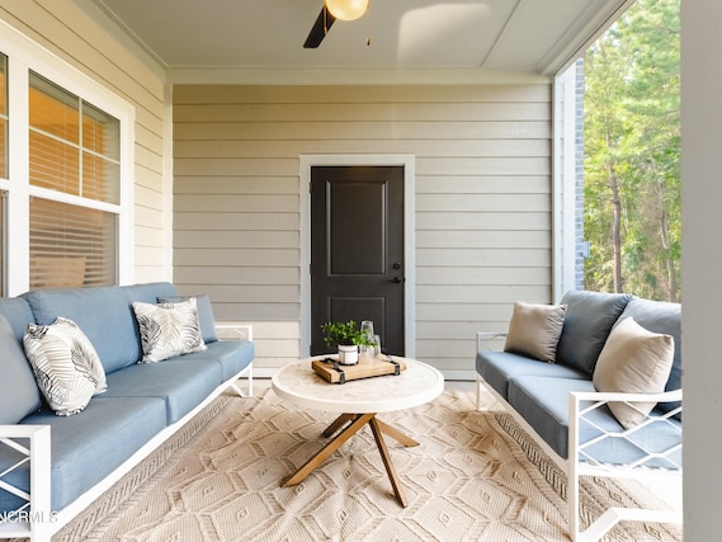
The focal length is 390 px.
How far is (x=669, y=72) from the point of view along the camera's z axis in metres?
3.09

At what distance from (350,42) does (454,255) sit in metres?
2.04

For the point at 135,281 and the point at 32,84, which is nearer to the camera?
the point at 32,84

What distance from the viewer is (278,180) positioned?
3691 mm

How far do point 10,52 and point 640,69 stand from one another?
4.44 metres

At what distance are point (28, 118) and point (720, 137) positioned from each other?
298 centimetres

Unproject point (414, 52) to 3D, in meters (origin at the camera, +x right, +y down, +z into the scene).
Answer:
(0.46, -1.88, 3.40)

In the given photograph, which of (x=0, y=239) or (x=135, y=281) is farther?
(x=135, y=281)

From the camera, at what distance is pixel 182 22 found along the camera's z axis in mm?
2957

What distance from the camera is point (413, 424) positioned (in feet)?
8.55

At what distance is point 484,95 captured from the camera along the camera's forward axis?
146 inches

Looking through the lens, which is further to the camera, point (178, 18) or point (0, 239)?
point (178, 18)

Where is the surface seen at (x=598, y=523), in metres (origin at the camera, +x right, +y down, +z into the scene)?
(0.95, 1.02, 1.60)

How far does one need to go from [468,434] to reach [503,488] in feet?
1.86

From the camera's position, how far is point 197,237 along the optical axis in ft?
12.1

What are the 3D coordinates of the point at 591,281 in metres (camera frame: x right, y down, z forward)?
(2.08, 0.09, 3.61)

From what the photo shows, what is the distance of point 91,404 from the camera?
1.71 meters

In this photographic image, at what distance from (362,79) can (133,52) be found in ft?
6.37

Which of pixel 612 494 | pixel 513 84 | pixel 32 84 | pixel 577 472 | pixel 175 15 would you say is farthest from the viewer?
pixel 513 84

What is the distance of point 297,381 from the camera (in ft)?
6.67

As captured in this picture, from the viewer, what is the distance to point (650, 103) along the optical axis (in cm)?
327

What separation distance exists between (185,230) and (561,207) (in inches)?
138

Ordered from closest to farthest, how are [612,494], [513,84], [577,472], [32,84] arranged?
[577,472] → [612,494] → [32,84] → [513,84]
